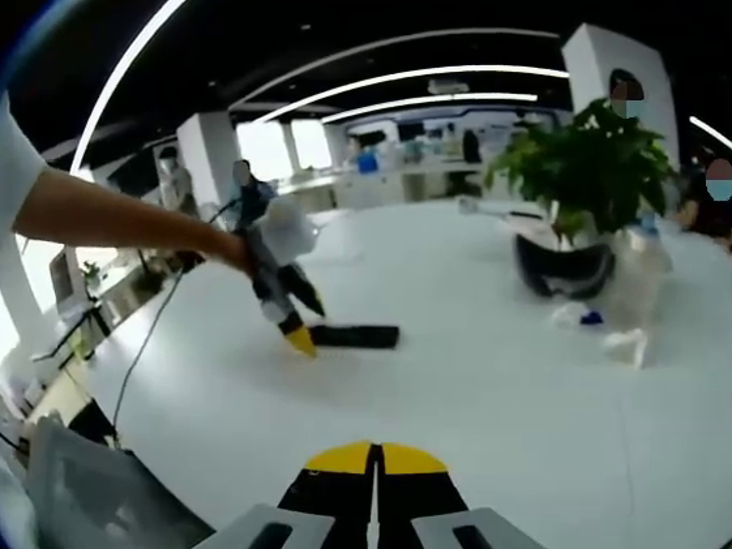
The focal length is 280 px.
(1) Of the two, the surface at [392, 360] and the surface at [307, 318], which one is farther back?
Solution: The surface at [307, 318].
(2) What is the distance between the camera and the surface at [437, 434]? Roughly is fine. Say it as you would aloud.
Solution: Twenty-two centimetres.
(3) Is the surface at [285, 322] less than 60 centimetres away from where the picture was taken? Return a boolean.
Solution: True
